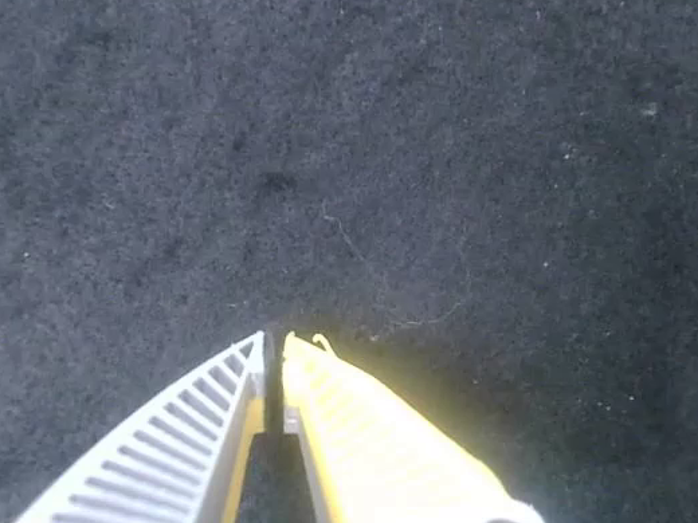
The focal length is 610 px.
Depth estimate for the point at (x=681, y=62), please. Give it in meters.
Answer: 0.145 m
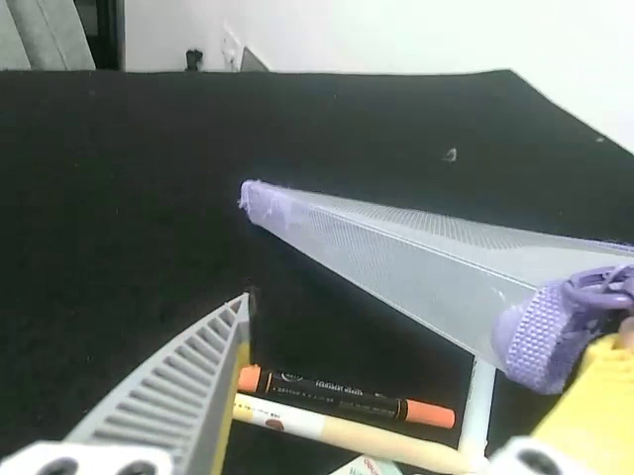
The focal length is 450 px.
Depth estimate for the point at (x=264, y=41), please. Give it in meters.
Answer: 1.279 m
